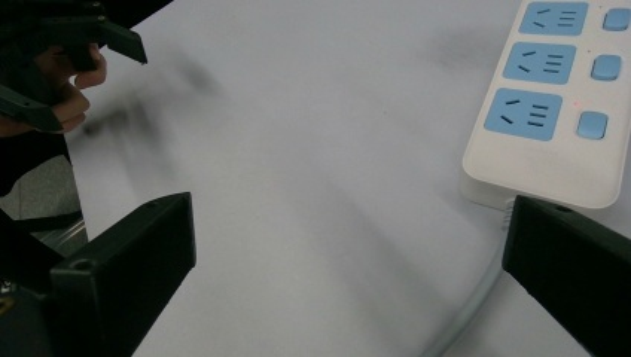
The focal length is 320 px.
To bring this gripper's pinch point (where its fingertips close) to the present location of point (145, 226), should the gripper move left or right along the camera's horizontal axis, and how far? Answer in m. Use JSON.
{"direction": "left", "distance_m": 0.046}

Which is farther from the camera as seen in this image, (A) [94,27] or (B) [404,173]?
(A) [94,27]

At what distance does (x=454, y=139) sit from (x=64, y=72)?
1.149ft

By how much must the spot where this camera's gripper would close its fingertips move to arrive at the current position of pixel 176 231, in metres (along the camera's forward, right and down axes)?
(-0.030, -0.044, 0.007)

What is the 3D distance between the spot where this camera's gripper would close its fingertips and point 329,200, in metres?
0.114

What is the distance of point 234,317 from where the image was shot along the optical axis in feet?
0.672

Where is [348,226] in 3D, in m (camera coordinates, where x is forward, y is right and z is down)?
(0.212, 0.022, 0.032)

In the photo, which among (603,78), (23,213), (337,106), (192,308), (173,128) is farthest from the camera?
(23,213)

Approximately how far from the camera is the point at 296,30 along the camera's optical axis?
34.3 cm

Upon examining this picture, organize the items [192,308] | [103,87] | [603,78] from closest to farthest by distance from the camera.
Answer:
[603,78] → [192,308] → [103,87]

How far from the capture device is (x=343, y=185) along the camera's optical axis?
229 millimetres

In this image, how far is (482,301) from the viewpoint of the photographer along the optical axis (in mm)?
165

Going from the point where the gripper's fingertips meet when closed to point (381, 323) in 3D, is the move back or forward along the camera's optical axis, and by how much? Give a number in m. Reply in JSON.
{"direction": "forward", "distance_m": 0.064}

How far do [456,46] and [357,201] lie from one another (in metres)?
0.156

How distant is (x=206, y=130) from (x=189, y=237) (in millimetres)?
235

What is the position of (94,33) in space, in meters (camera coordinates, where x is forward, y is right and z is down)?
(0.272, -0.187, -0.123)

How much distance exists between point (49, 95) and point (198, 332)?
259mm

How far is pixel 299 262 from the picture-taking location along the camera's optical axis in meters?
0.210

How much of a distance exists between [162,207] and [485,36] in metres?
0.277

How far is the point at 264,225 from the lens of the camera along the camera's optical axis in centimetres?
23.3

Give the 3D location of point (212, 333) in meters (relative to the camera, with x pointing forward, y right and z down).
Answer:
(0.204, -0.065, 0.099)

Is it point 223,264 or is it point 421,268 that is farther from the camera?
point 223,264

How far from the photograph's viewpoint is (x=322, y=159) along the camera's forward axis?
24.6 cm

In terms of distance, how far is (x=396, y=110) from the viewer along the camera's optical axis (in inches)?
9.75

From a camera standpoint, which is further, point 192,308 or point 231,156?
point 231,156

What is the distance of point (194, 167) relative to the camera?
0.285 m

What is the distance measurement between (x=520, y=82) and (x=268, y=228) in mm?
186
